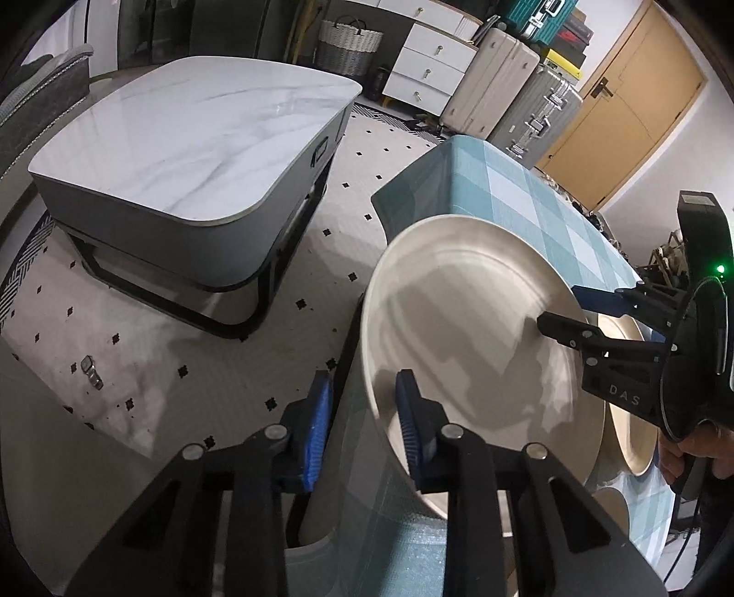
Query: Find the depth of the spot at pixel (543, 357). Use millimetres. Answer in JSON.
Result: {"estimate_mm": 167}
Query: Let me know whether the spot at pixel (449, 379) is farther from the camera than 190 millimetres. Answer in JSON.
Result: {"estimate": false}
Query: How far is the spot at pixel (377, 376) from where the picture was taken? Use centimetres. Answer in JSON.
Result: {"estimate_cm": 11.6}
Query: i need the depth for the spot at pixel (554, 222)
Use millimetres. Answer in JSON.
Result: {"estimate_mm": 297}
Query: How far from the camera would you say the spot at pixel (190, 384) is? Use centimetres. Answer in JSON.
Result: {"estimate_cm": 45.4}
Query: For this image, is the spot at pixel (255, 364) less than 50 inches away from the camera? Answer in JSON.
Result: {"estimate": true}
